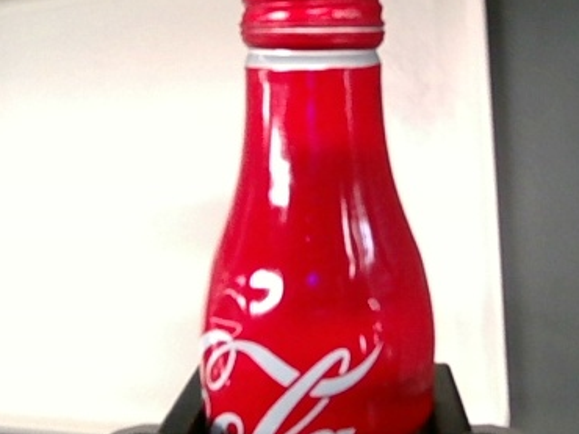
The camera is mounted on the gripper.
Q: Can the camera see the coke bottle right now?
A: yes
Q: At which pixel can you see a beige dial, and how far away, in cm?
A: There isn't a beige dial in this view.
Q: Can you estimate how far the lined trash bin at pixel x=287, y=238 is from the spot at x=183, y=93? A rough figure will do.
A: I'd need a view that shows the lined trash bin, and this one doesn't.
